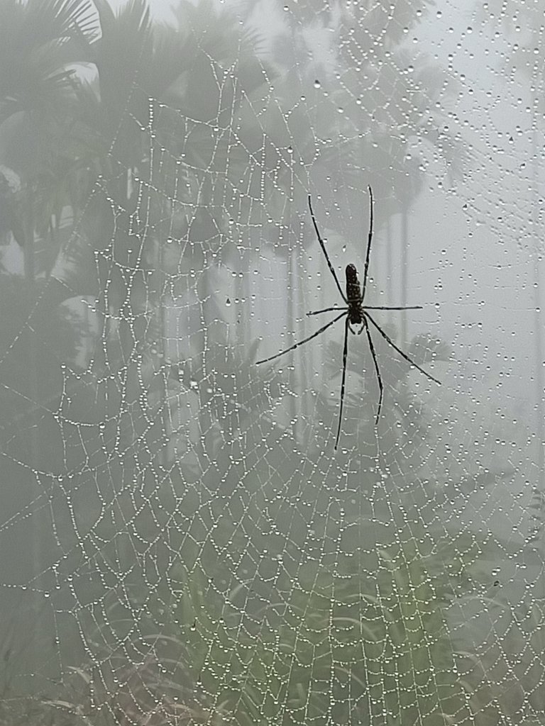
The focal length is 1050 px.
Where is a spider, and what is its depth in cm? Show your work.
Pixel: (354, 317)
Endpoints: (369, 186), (375, 424)
Span in the image = √((375 − 369)² + (424 − 186)²) = 238 px
Real span ≈ 14.3 cm
Distance from the camera = focal length × real span ÷ span in the image = 1050 × 14.3 ÷ 238 = 63.1 cm
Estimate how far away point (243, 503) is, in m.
0.660
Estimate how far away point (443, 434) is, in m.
0.658
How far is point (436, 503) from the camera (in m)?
0.664
